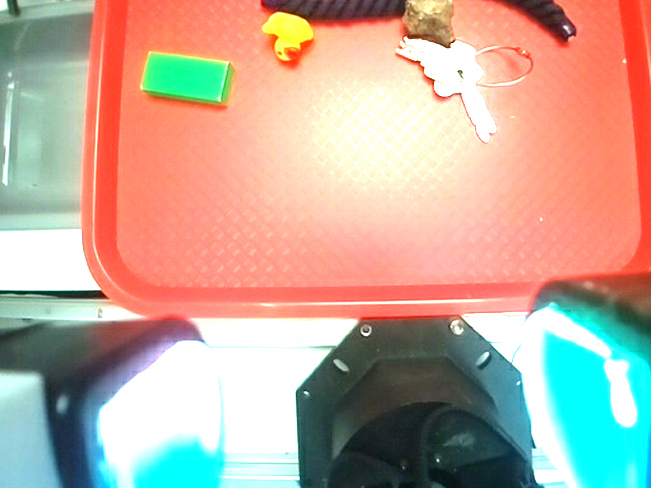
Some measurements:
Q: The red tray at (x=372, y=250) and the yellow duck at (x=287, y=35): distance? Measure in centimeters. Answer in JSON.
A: {"result_cm": 15.6}
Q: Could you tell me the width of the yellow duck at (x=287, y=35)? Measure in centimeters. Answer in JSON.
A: {"result_cm": 2.9}
